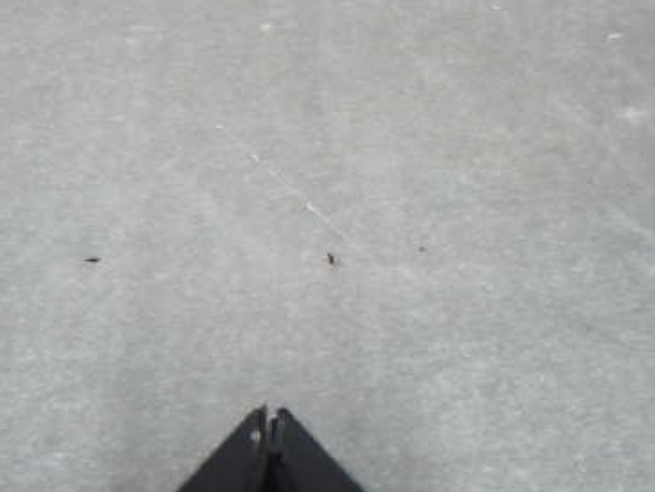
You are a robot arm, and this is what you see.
At what distance from the camera does the point at column 144, row 231 appear in millimeters? Answer: 252
How far are the point at column 98, row 283 and the point at column 270, row 408 from each other in millimeters? Answer: 67
How far is the point at column 0, row 227 from the point at column 634, row 112 in millimeters? Answer: 224
Tell me which of the point at column 634, row 112 and the point at column 0, row 227 is more distant from the lens. Answer: point at column 634, row 112
depth of the point at column 355, row 172
[millimeters] Answer: 277
does the point at column 270, row 408 sit closer to the lens than the point at column 549, row 54 does
True or false? Answer: true
